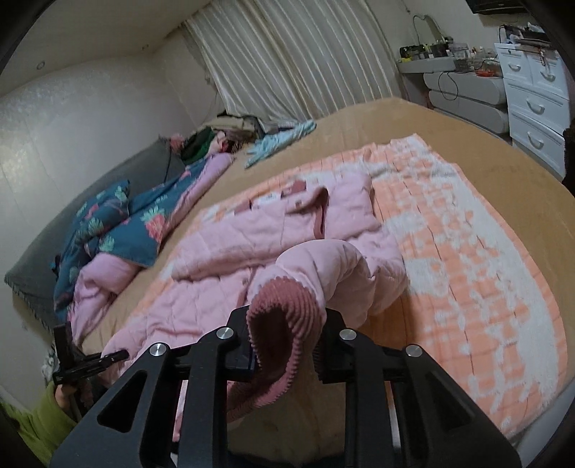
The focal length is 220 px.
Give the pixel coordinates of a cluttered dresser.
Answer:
(463, 89)

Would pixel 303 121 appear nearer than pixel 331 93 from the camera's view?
No

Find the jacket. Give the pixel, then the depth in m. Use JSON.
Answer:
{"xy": [251, 237], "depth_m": 0.442}

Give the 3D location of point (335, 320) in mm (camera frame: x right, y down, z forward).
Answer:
(21, 34, 84)

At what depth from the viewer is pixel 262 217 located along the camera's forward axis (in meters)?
0.474

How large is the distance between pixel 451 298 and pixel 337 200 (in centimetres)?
28.4

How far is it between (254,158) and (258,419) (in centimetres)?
125.8

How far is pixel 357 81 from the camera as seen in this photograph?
209.8 cm

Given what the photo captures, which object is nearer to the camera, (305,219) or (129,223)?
(305,219)

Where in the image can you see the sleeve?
(334, 270)

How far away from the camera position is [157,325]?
0.403m

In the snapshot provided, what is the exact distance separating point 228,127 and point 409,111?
6.369ft

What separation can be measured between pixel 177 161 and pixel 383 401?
2522mm

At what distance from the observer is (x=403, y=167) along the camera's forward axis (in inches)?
18.92

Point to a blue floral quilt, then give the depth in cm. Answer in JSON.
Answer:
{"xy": [119, 223], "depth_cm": 93.2}

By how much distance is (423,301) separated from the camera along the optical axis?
239 mm

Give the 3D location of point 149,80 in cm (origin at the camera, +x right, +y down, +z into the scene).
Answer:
(-190.8, -218.1, 205.0)

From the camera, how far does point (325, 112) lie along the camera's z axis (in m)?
2.446

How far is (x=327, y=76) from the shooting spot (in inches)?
83.49

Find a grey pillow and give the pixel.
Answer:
(42,262)

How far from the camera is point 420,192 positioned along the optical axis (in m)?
0.397

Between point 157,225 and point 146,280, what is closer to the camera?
point 146,280
